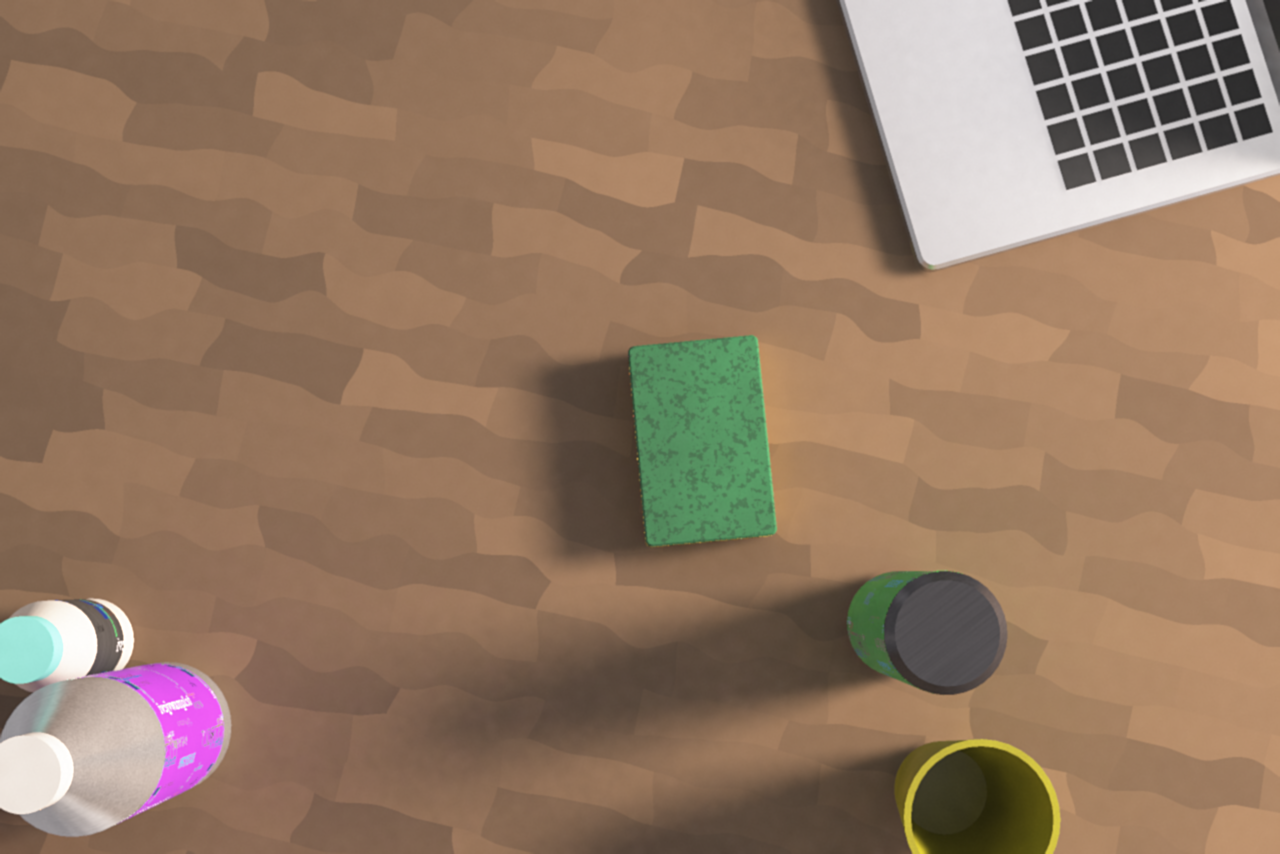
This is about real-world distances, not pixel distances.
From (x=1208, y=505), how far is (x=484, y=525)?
370 mm

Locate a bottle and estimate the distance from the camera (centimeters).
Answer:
[63,642], 74.8 centimeters

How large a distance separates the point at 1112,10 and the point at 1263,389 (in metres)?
0.211

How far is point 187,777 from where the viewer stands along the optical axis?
30.04 inches

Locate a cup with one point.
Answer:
(976, 800)

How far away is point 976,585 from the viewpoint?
0.700 metres

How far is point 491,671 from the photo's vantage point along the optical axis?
828mm

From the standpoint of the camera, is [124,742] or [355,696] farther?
[355,696]

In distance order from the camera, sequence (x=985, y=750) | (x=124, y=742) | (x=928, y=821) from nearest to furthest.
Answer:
(x=124, y=742) < (x=985, y=750) < (x=928, y=821)

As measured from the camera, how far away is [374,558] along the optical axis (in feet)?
2.732

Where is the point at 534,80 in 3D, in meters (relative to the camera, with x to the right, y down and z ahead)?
(-0.055, -0.181, 0.855)

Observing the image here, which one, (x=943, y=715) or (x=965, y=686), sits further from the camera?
(x=943, y=715)

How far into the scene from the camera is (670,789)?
2.698ft

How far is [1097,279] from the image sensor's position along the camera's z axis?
84.5 centimetres

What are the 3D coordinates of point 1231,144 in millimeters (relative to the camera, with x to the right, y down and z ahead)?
(304, -145, 839)

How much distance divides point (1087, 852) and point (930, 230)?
32.4cm

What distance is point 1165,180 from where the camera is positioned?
2.749ft

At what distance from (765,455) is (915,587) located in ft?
0.444

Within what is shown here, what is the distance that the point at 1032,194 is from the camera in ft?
2.746
